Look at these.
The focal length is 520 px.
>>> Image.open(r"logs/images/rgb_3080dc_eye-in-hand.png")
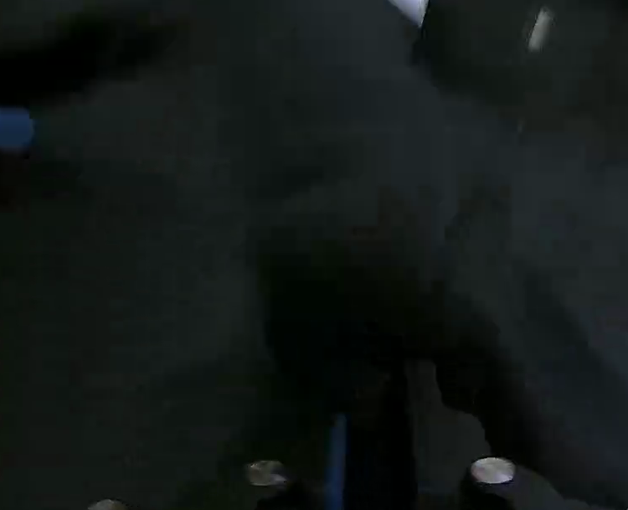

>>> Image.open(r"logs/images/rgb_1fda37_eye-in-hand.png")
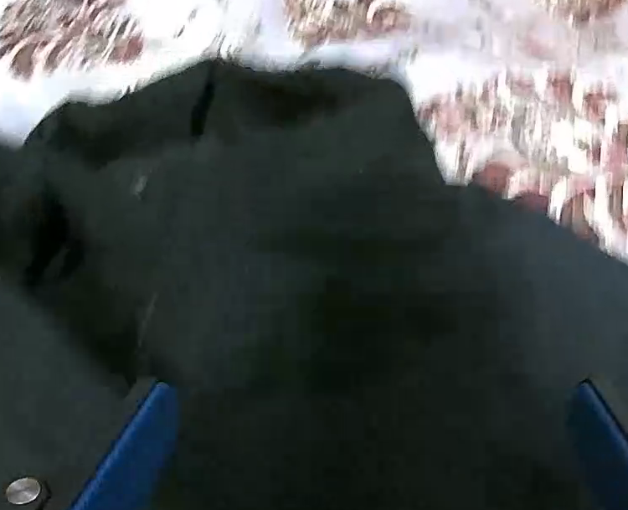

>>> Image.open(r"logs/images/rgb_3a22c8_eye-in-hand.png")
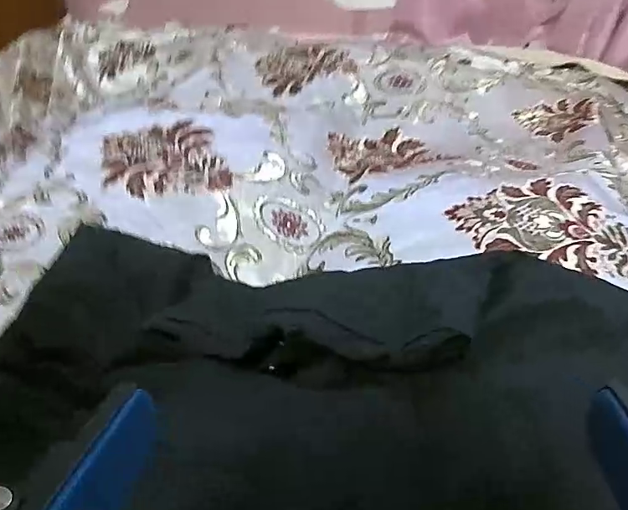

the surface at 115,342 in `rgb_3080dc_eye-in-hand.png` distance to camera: 160 mm
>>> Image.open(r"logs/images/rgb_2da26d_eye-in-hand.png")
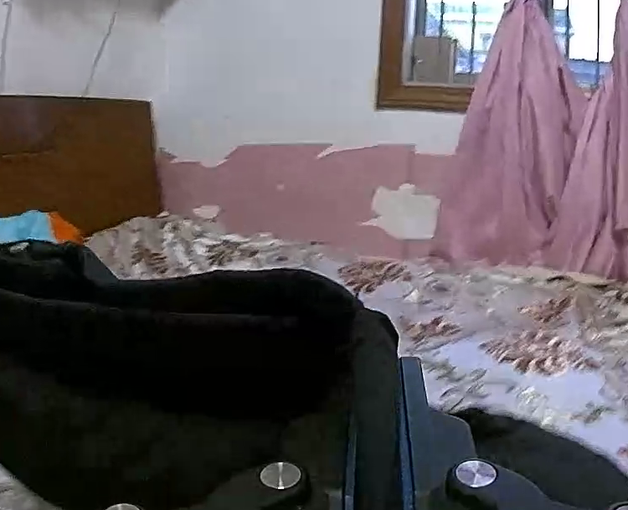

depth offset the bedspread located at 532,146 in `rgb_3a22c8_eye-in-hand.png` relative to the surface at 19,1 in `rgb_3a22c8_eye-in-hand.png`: -505 mm
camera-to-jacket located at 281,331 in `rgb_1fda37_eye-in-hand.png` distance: 200 mm
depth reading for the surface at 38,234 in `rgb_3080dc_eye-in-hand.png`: 194 mm
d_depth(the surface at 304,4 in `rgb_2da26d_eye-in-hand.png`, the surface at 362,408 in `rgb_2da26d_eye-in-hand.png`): 1480 mm
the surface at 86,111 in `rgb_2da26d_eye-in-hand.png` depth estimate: 1525 mm
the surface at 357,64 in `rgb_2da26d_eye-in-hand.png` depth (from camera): 1545 mm
